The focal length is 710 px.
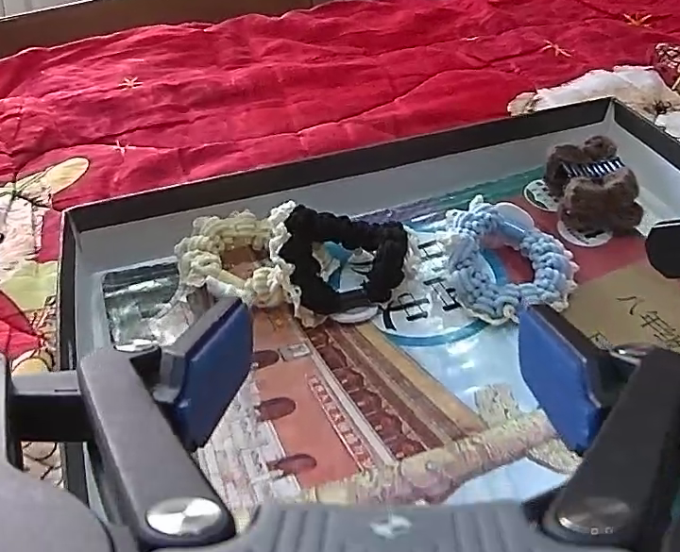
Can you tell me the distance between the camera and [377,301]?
0.307 m

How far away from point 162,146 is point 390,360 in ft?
0.787

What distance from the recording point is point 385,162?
1.198 ft

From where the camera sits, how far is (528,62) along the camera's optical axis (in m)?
0.514

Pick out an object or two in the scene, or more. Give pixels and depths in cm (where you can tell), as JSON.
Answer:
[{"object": "shallow black-rimmed tray", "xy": [345, 177], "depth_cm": 36.1}, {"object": "cream hair tie", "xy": [222, 248]}, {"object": "brown furry clip", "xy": [595, 192], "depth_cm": 32.5}]

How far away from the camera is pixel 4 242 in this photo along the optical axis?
36.8cm

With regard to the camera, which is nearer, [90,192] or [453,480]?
[453,480]

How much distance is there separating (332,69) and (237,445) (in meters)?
0.333

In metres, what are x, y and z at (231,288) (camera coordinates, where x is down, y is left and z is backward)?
(0.006, 0.046, -0.301)

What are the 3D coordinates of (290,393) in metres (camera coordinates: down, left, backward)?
(0.047, 0.020, -0.280)

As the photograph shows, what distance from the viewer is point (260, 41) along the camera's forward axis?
569 millimetres

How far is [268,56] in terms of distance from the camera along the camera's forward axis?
547 mm

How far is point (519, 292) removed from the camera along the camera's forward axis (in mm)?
298

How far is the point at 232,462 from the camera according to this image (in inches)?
9.98

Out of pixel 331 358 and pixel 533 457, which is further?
pixel 331 358

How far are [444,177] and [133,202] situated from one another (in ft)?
0.539

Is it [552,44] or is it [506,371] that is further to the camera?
[552,44]

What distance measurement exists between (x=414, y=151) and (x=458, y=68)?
0.186 meters
